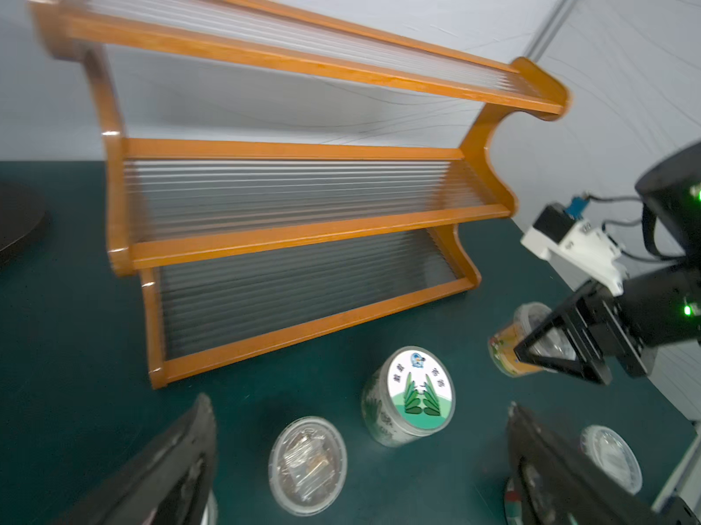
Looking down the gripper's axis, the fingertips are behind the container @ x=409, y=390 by 152 millimeters.
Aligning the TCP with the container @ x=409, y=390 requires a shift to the right.
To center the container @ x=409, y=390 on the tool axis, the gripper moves 49 millimeters right and 171 millimeters down.
